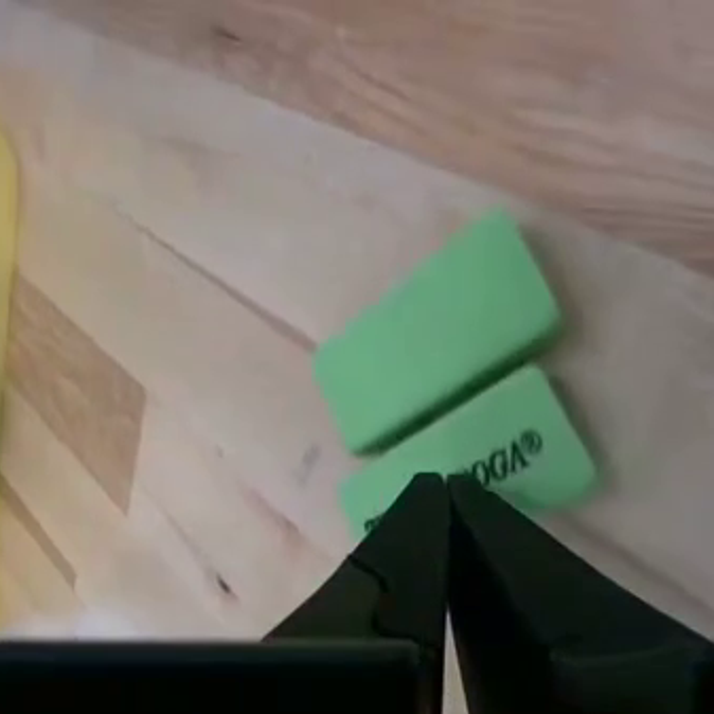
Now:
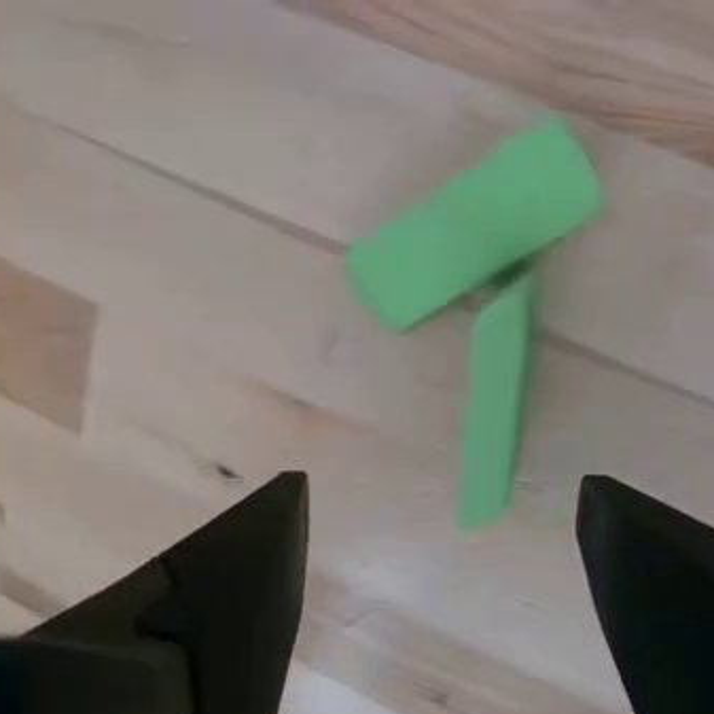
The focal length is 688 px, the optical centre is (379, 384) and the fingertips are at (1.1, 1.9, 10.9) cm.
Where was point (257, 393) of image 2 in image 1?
[254, 503]
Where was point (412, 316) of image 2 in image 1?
[364, 437]
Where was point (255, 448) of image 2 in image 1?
[248, 564]
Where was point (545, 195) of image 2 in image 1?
[492, 304]
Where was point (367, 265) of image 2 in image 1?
[332, 372]
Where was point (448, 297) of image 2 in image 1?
[399, 420]
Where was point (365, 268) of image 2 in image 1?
[330, 374]
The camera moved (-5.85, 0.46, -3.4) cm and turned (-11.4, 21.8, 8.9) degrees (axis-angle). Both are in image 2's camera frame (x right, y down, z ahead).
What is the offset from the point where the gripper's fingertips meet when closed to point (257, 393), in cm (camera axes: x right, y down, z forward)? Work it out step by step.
Match in image 1: (254, 503)
Lens distortion: small
Corrected for the turn = (254, 503) rotated by (11.4, -21.8, -8.9) degrees = (-33, 414)
Shift in x = -33 - 257 = -290 px
Pixels from centre = -33 - 379 = -412 px
Depth = (focal length * move right - pixels from centre * move ahead) / shift = (688 * (-5.85) - (-412) * (-3.4)) / (-290) = (-4024.8 - 1400.8) / (-290) = -5425.6 / (-290) = 18.7 cm
Right of the camera = (x - centre x) * depth / focal length = (257 - 379) * 18.7 / 688 = -3.3 cm
Down from the camera = (y - centre y) * depth / focal length = (393 - 384) * 18.7 / 688 = 0.2 cm
From the fingertips = (right, down, depth) - fingertips = (-3.3, 0.2, 18.7) - (1.1, 1.9, 10.9) = (-4.4, -1.7, 7.8) cm
Would the fingertips close on that exact spot? no
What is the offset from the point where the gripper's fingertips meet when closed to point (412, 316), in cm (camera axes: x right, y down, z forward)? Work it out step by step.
Match in image 1: (364, 437)
Lens distortion: small
Corrected for the turn = (364, 437) rotated by (11.4, -21.8, -8.9) degrees = (84, 321)
Shift in x = 84 - 412 = -328 px
Pixels from centre = 84 - 379 = -295 px
Depth = (focal length * move right - pixels from centre * move ahead) / shift = (688 * (-5.85) - (-295) * (-3.4)) / (-328) = (-4024.8 - 1003) / (-328) = -5027.8 / (-328) = 15.3 cm
Right of the camera = (x - centre x) * depth / focal length = (412 - 379) * 15.3 / 688 = 0.7 cm
Down from the camera = (y - centre y) * depth / focal length = (316 - 384) * 15.3 / 688 = -1.5 cm
From the fingertips = (right, down, depth) - fingertips = (0.7, -1.5, 15.3) - (1.1, 1.9, 10.9) = (-0.4, -3.4, 4.4) cm
Would the fingertips close on that exact spot? no
